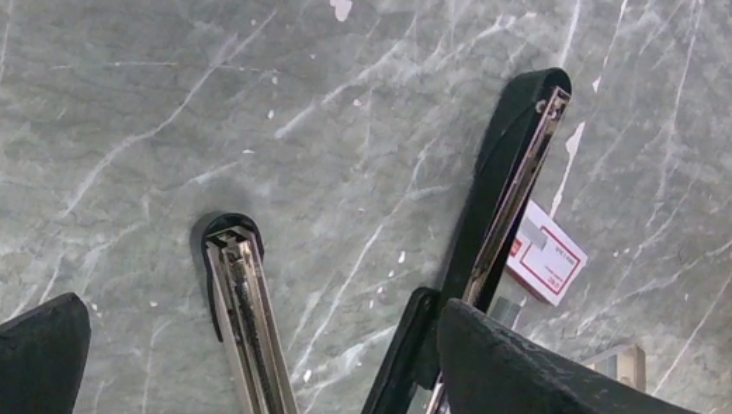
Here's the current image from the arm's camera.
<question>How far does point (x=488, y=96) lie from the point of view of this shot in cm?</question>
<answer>35.1 cm</answer>
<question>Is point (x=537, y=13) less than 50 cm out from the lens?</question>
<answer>Yes</answer>
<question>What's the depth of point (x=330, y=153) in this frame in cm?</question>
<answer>30.7 cm</answer>
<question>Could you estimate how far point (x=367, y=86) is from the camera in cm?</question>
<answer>31.1 cm</answer>
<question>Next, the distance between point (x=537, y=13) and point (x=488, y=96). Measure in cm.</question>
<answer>5.5 cm</answer>
